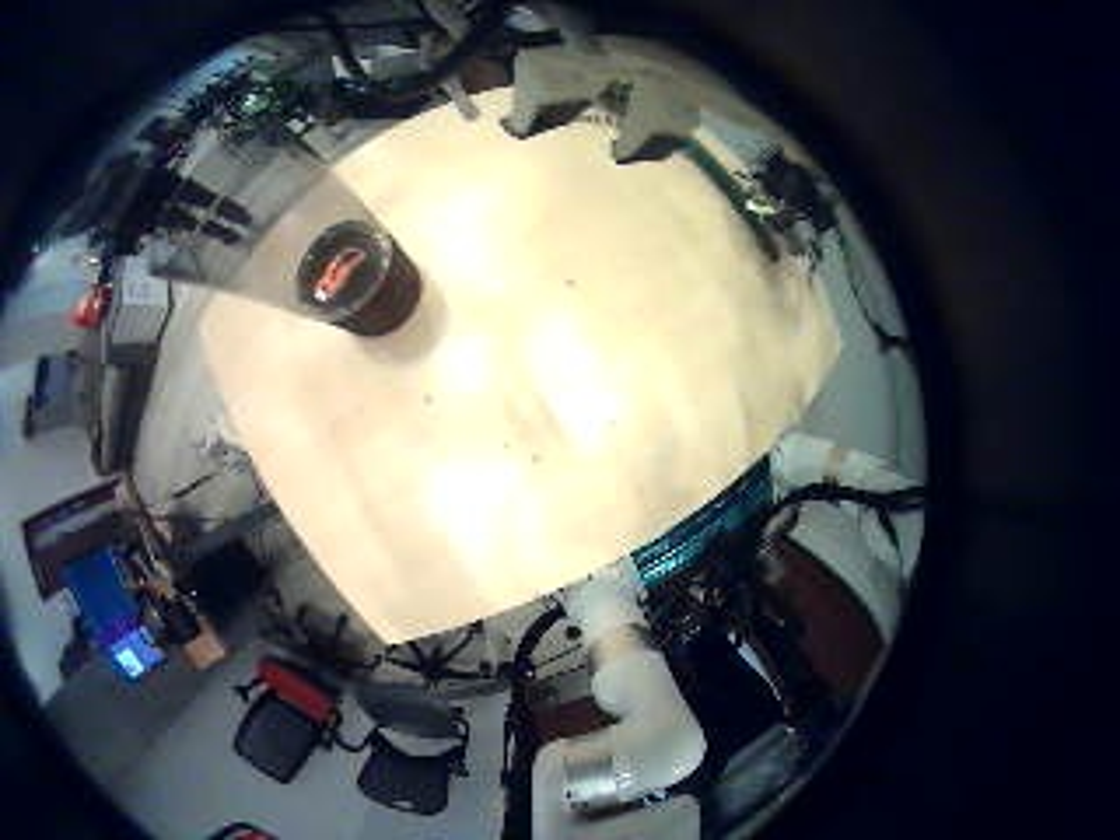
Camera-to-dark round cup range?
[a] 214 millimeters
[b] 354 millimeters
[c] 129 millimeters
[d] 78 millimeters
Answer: a
